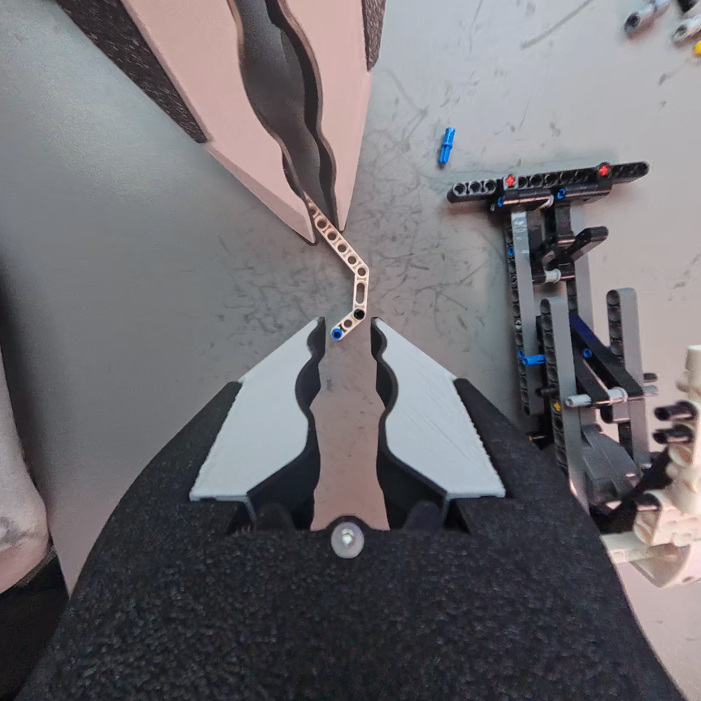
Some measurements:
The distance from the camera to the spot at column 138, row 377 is 0.167 metres.
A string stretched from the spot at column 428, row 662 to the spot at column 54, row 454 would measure 0.226 metres.
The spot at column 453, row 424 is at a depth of 0.080 metres.
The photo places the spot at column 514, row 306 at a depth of 0.163 metres.
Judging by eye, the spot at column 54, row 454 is 0.171 metres from the camera.
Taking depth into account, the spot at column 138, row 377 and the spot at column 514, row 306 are 0.216 metres apart.
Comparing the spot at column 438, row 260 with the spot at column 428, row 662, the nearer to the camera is the spot at column 428, row 662.
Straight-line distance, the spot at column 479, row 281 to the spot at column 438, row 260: 0.027 metres.
